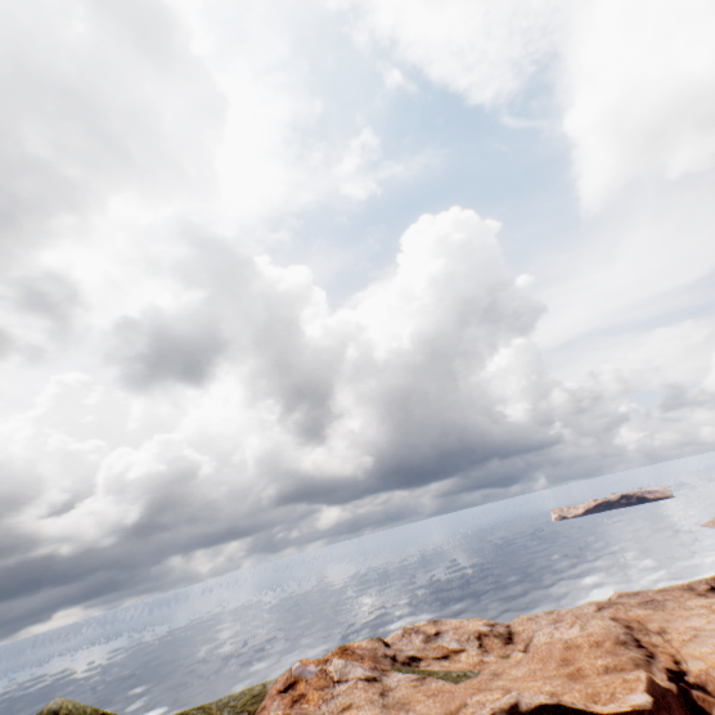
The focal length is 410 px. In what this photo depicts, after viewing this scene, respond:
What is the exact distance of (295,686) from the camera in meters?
23.5

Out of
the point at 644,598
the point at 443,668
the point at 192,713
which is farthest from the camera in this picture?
the point at 644,598

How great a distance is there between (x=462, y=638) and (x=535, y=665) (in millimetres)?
9651

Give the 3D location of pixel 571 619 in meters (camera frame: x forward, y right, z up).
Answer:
(37.03, 19.81, -24.54)

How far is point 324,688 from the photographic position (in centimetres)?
2165

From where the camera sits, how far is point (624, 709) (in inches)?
639

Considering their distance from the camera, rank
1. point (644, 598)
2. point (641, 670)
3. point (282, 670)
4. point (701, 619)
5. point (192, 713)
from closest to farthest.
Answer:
point (641, 670) < point (192, 713) < point (701, 619) < point (644, 598) < point (282, 670)

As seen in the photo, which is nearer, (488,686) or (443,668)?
(488,686)

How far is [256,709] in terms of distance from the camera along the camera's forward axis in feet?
80.1

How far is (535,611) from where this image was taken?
74.2 meters

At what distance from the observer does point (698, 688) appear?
81.5 feet

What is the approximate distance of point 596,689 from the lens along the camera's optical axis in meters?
19.4

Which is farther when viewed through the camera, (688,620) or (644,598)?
(644,598)

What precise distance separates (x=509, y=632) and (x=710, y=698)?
17.5m

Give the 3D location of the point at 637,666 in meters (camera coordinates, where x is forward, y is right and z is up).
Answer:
(25.01, 17.57, -19.64)

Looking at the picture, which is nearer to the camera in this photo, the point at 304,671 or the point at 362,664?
the point at 304,671

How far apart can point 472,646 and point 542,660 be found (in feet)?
27.0

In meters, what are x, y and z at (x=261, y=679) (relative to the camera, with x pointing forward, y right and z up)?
(72.79, -17.79, -60.19)

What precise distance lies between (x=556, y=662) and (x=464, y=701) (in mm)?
12468

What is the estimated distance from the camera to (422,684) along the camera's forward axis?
23175 mm

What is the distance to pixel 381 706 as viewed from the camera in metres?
19.4

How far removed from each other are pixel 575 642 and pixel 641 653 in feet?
13.5

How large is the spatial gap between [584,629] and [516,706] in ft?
85.3
